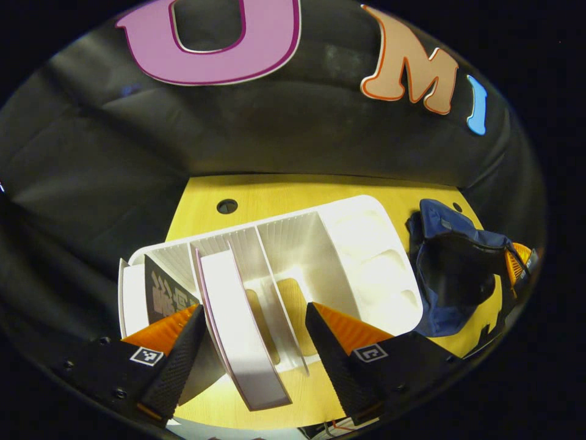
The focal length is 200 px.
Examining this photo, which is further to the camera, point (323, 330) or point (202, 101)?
point (202, 101)

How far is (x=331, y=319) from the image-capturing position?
0.115 m

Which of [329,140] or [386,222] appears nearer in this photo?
[386,222]

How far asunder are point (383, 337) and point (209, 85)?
0.410 metres

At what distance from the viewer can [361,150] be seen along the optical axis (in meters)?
0.437

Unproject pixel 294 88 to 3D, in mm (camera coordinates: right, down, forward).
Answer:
(17, -255, 265)

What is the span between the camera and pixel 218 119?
0.317 metres

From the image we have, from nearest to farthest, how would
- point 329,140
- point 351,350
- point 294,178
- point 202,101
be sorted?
point 351,350 < point 202,101 < point 329,140 < point 294,178

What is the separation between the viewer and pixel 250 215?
48.7 cm

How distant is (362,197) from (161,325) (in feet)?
0.930

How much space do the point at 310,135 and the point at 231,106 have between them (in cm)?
18.1

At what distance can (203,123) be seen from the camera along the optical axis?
0.320 meters

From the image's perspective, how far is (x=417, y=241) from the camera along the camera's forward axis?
480 millimetres

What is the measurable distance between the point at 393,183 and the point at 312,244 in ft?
1.757

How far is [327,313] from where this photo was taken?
0.123m

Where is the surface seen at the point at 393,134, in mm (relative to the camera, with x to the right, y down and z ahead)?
(248, -221, 377)

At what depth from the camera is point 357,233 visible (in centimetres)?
24.9

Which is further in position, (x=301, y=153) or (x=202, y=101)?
(x=301, y=153)

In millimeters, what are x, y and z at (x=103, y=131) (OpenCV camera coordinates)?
(-387, -228, 222)

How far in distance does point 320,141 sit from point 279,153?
103 mm

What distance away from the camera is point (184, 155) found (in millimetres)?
402

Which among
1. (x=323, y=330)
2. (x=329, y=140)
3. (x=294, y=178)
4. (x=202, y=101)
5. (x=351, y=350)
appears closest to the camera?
(x=351, y=350)

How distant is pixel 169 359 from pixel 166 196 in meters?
0.544
